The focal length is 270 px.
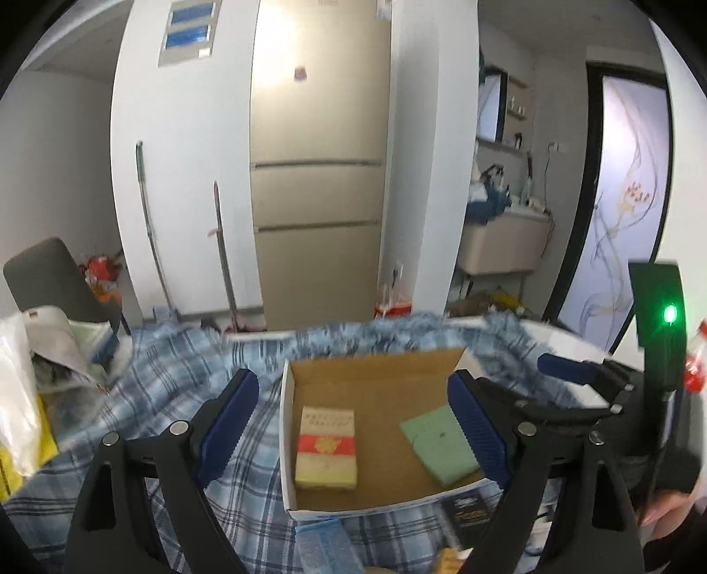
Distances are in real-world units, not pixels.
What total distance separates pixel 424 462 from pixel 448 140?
127.8cm

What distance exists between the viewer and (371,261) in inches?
46.77

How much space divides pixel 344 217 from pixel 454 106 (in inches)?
30.40

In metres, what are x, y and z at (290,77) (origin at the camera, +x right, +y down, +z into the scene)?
(-0.227, -0.790, 0.712)

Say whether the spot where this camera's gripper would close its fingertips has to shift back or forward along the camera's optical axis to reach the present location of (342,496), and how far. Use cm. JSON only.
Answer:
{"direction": "forward", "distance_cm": 7.7}

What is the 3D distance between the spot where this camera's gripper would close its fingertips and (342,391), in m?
0.21

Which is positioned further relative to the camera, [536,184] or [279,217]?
[536,184]

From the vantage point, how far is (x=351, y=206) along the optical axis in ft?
3.41

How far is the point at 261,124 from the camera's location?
784mm

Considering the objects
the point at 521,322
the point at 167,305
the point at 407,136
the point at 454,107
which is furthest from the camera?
the point at 167,305

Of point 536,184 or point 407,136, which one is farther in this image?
point 536,184

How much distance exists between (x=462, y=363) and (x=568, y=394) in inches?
6.72

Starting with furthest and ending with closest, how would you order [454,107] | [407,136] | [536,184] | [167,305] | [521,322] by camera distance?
[536,184] > [167,305] > [407,136] > [454,107] > [521,322]

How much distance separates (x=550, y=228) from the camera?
4.807ft

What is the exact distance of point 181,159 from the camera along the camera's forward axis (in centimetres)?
111.6

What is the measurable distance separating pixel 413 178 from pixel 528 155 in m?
1.27

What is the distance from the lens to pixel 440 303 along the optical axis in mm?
1560

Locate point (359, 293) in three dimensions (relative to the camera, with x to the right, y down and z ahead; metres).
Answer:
(0.028, -0.019, 1.257)

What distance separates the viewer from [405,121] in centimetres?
124.7

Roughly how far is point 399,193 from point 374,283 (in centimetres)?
60.1

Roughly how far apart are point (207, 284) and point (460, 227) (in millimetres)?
1521

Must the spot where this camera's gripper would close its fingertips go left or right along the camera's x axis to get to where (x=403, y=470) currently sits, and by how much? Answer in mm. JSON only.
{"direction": "right", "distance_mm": 51}

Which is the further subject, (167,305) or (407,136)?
(167,305)

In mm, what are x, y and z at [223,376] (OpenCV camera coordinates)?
(-176, 106, 327)

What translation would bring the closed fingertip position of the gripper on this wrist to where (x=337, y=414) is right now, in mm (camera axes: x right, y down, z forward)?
(-17, 90, 141)

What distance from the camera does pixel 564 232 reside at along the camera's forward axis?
1521 millimetres

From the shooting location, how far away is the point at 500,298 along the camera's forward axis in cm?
211.0
